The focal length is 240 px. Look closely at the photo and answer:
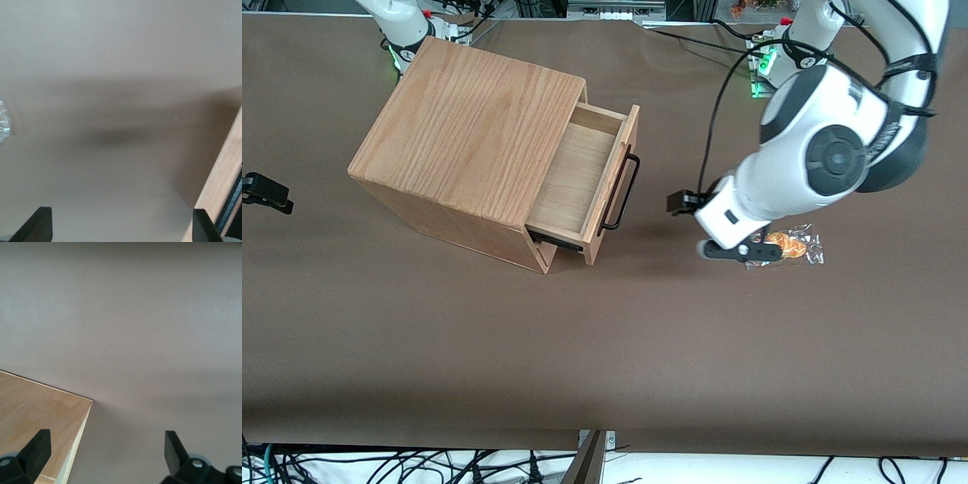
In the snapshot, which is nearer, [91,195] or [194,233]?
[194,233]

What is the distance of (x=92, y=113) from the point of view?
46.6 centimetres

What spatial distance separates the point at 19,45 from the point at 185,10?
0.973 feet

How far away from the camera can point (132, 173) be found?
1.707 ft

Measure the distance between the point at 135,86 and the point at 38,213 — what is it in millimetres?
352

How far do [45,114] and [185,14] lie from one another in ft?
1.038

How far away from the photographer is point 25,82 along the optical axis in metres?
0.431

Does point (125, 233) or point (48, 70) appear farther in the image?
point (125, 233)

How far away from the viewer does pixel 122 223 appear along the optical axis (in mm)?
559

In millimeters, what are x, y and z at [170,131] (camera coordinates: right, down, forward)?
(104, 23, 502)

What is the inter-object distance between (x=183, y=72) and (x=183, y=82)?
0.020 m

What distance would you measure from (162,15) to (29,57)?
24.4 centimetres

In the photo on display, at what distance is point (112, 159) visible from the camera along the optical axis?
502 millimetres

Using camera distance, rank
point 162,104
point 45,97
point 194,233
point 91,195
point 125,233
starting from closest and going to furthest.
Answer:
1. point 194,233
2. point 45,97
3. point 162,104
4. point 91,195
5. point 125,233

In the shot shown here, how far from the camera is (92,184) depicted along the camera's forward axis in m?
0.515

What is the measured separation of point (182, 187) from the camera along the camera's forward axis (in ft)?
1.813

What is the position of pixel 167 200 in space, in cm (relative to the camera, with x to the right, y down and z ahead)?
(11.1, 18.8, 55.7)

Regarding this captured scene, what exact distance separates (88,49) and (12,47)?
4.92 inches

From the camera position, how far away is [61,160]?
1.596 feet

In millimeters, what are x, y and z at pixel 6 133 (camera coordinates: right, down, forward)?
(-206, 23, 447)

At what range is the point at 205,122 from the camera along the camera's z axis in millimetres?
507

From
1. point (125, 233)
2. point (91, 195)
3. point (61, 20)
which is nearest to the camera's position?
point (61, 20)

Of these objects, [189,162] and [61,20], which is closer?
[61,20]
